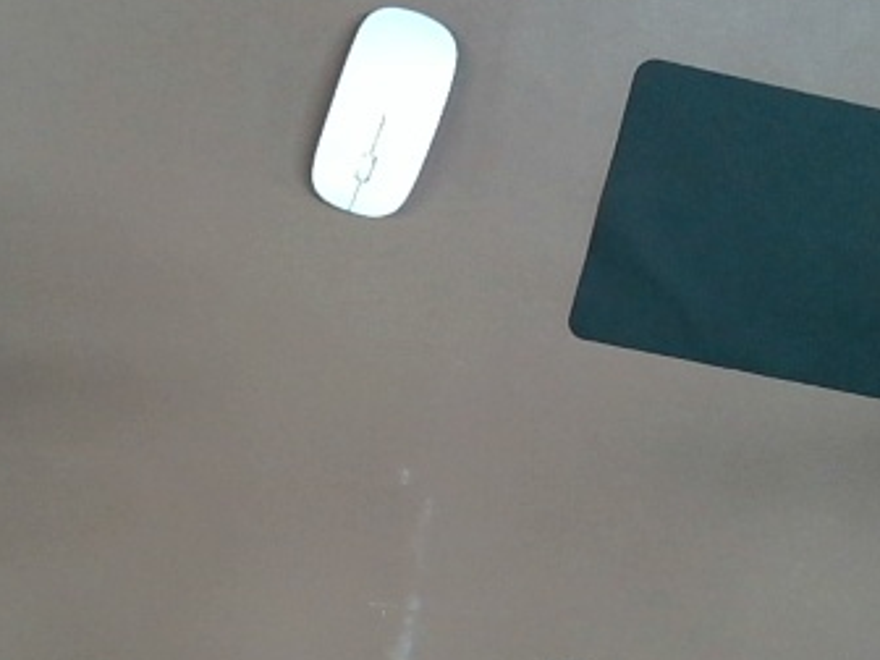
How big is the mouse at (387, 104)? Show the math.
Real size ≈ 11.3 cm
Endpoints: (351, 213), (418, 12)
Size in pixels = √((418 - 351)² + (213 - 12)²) = 212 px
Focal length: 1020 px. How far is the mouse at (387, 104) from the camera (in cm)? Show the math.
Distance from the camera = focal length × real size / size in pixels = 1020 × 11.3 / 212 = 54.4 cm
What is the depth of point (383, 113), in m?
0.547
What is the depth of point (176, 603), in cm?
63.0
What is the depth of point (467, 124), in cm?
56.4
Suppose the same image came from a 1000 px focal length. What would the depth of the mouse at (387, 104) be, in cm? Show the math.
Distance from the camera = focal length × real size / size in pixels = 1000 × 11.3 / 212 = 53.3 cm
